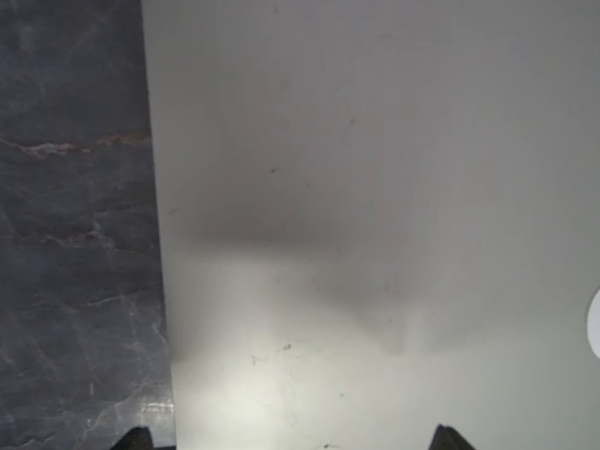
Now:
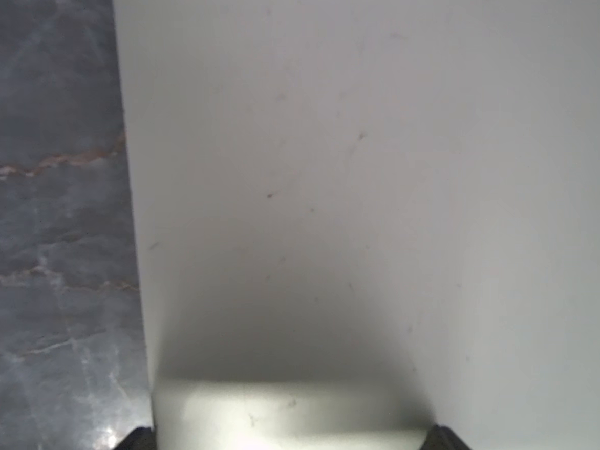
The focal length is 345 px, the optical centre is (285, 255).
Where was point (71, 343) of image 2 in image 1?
[120, 298]
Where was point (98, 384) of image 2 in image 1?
[142, 333]
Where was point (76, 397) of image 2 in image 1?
[123, 343]
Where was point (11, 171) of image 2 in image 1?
[70, 147]
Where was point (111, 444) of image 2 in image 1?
[152, 384]
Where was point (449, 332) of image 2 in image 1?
[440, 294]
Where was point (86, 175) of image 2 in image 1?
[136, 152]
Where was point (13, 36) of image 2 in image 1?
[73, 26]
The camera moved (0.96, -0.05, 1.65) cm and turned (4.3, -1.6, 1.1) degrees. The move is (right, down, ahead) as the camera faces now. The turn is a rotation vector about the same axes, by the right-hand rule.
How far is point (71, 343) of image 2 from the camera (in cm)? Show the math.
Match in image 1: (120, 298)
Lens distortion: small
Corrected for the turn = (120, 298) rotated by (-4.3, 1.6, -1.1) degrees = (131, 327)
Disparity in x = 131 - 71 = 60 px
Pixels from centre = 131 - 285 = -154 px
Depth = (focal length · move right - pixels from centre · move ahead) / disparity = (345 · 0.96 - (-154) · 1.65) / 60 = (331.2 - (-254.1)) / 60 = 585.3 / 60 = 9.8 cm
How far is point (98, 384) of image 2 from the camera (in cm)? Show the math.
Match in image 1: (142, 333)
Lens distortion: small, but non-square pixels can throw off triangulation
Depth ≈ 10.1 cm
